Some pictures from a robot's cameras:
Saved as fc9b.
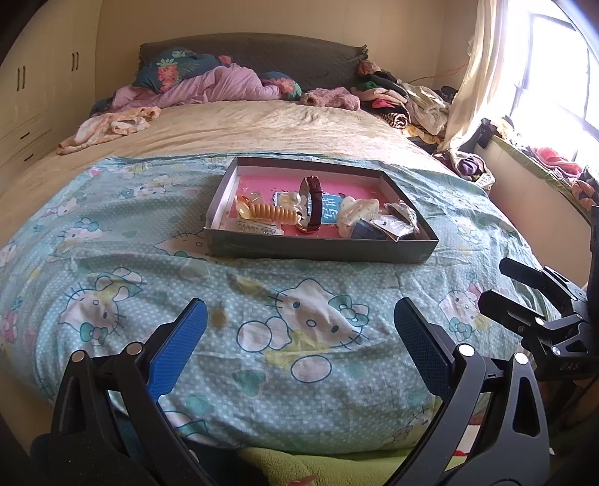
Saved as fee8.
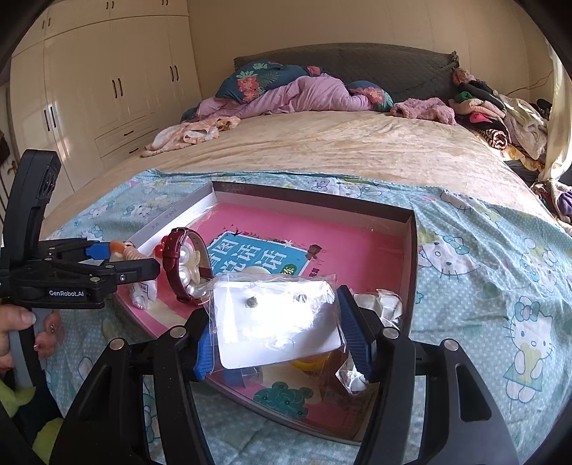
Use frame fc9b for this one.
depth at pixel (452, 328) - 220mm.
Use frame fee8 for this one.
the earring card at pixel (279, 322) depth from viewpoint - 99mm.
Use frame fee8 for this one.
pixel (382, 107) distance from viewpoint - 1110mm.
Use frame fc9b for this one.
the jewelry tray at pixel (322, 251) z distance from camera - 262mm.
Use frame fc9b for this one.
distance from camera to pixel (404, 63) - 1740mm.
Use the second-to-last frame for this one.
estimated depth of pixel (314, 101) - 1297mm.
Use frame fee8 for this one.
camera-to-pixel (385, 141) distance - 571mm.
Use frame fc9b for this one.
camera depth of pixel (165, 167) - 422mm.
